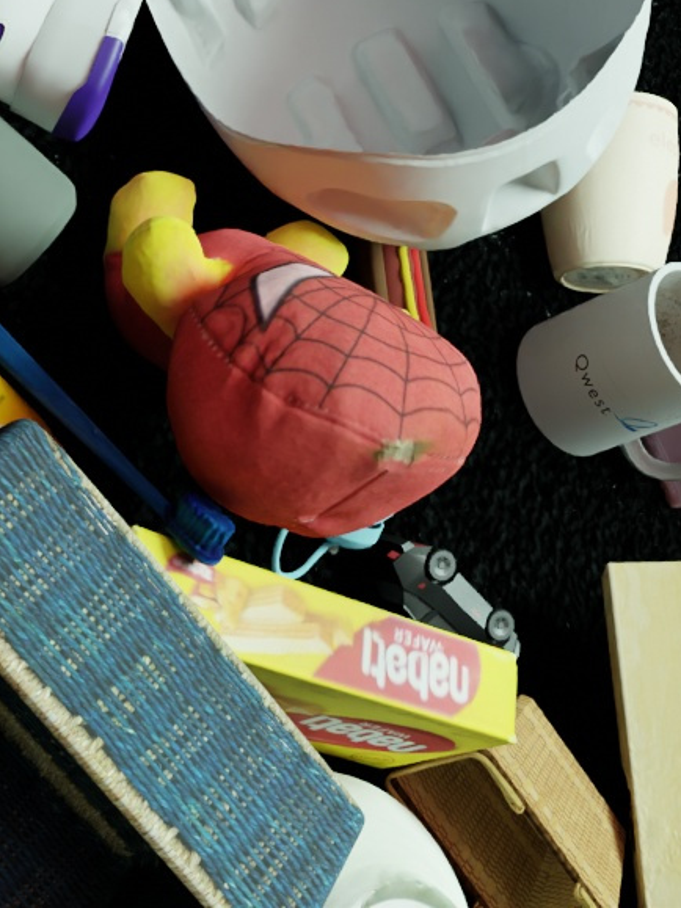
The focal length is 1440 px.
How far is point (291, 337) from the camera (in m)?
0.546
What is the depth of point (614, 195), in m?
0.839
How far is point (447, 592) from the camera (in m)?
0.683
